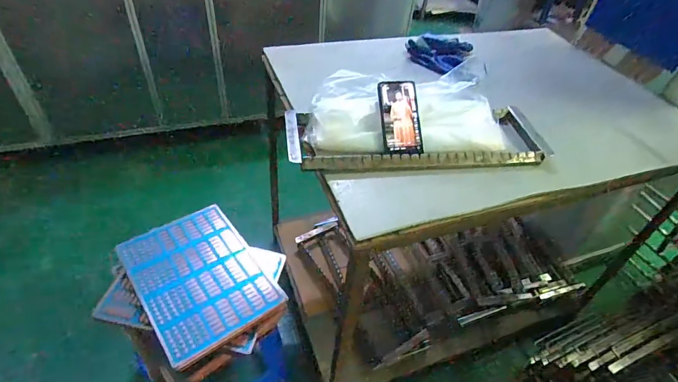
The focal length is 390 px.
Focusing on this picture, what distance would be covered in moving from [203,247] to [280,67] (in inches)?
24.44

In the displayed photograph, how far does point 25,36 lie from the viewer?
1.56 metres

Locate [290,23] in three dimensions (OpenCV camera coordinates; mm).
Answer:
(-220, -763, 1784)

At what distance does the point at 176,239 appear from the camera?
0.92m

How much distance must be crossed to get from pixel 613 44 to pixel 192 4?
5.365 feet

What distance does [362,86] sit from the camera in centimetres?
87.1

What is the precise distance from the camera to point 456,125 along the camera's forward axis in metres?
0.82

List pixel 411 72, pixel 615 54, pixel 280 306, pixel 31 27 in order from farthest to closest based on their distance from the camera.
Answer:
1. pixel 31 27
2. pixel 615 54
3. pixel 411 72
4. pixel 280 306

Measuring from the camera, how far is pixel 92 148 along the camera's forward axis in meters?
1.68

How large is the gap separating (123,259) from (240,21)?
125.1 cm

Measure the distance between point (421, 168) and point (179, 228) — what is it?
0.59m

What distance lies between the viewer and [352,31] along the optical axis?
2222 mm

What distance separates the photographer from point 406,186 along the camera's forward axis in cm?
78.1

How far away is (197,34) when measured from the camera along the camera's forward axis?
1732mm

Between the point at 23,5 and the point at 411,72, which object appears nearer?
the point at 411,72

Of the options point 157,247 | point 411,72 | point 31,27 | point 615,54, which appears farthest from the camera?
point 31,27

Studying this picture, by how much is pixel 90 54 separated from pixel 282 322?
135.8 cm

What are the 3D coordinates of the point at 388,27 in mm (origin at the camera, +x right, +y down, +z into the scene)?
(281, -930, 2227)

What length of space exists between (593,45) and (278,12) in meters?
1.30

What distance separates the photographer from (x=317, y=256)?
1.41 metres

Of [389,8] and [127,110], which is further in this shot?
[389,8]

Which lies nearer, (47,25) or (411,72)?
(411,72)

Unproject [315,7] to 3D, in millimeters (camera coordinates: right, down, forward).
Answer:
(-105, -827, 1755)
